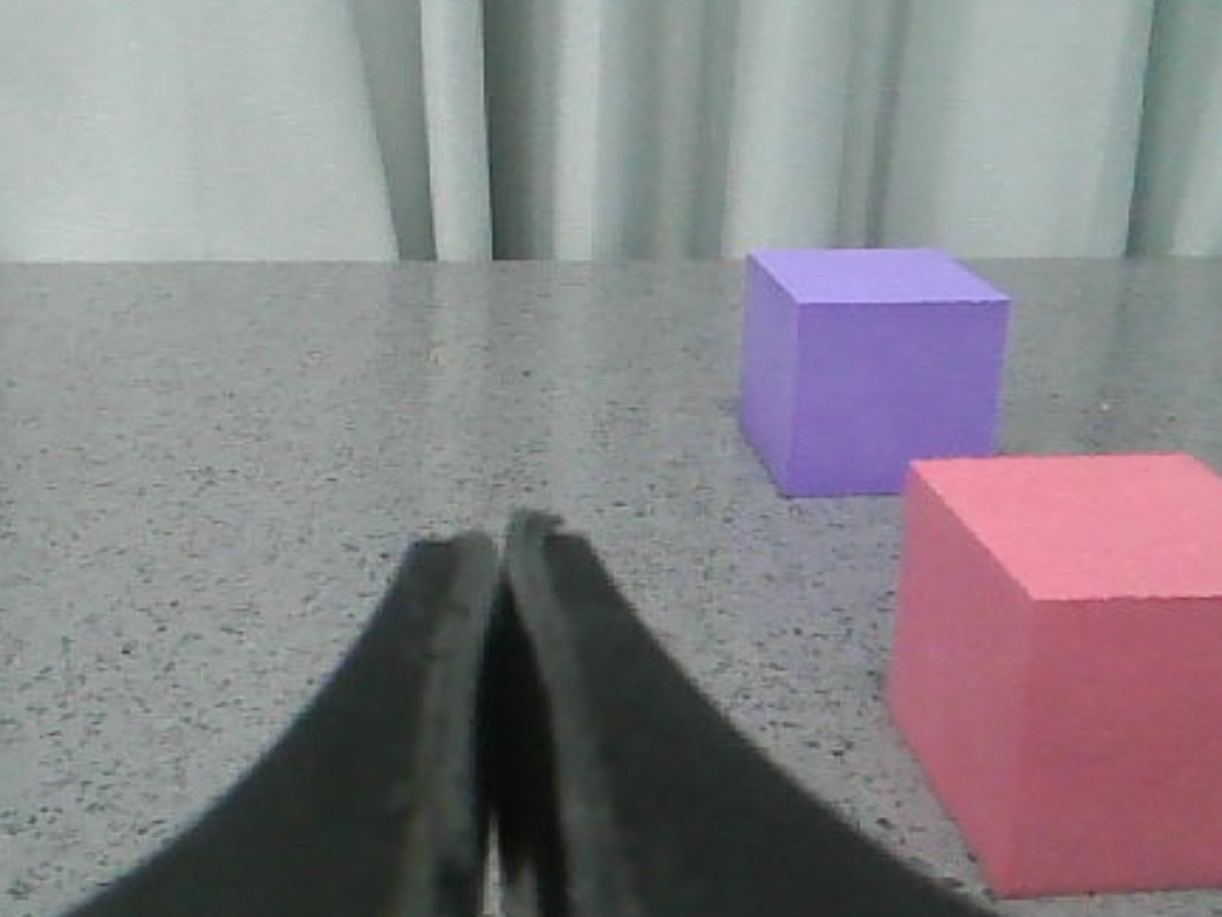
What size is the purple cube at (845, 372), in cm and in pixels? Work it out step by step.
Actual size ~ 8.0 cm
Edge pixels: (742, 372), (999, 372)
Size in the image = 999 - 742 = 257 px
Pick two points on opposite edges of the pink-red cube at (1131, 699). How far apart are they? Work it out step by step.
Actual size ~ 8.2 cm
Edge pixels: (1131, 457), (1131, 887)
Size in the image = 887 - 457 = 430 px
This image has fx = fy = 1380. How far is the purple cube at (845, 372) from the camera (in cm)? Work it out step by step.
Distance from the camera = focal length * actual size / size in the image = 1380 * 8.0 / 257 = 43.0 cm
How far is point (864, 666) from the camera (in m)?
0.318
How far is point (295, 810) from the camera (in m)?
0.072
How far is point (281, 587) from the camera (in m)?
0.355
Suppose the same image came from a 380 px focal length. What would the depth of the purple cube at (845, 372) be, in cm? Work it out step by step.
Distance from the camera = focal length * actual size / size in the image = 380 * 8.0 / 257 = 11.8 cm
